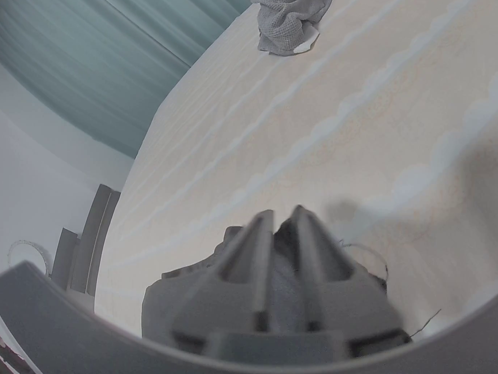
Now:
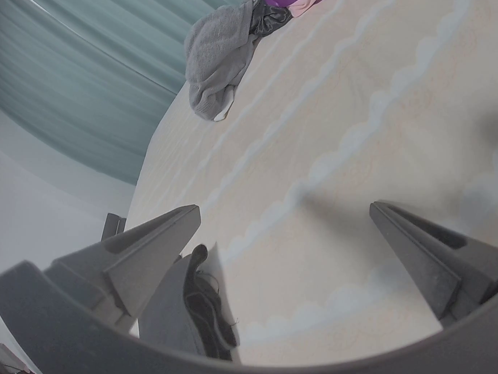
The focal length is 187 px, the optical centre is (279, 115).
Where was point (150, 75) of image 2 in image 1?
[165, 43]
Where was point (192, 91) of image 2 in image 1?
[266, 14]
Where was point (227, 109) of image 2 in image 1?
[313, 40]
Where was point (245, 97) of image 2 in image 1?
[344, 26]
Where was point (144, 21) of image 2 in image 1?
out of view
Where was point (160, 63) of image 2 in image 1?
[178, 31]
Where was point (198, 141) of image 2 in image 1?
[258, 82]
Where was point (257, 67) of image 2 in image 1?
[350, 3]
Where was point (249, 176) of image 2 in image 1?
[409, 85]
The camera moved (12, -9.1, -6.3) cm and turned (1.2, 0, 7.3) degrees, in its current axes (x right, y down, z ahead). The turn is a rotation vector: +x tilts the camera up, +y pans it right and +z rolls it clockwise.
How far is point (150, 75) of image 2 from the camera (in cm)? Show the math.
In image 1: (165, 43)
Lens distortion: too large to triangulate
Estimated depth ≈ 137.8 cm
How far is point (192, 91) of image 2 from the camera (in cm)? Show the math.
In image 1: (266, 14)
Lens distortion: too large to triangulate
Estimated depth ≈ 31.9 cm
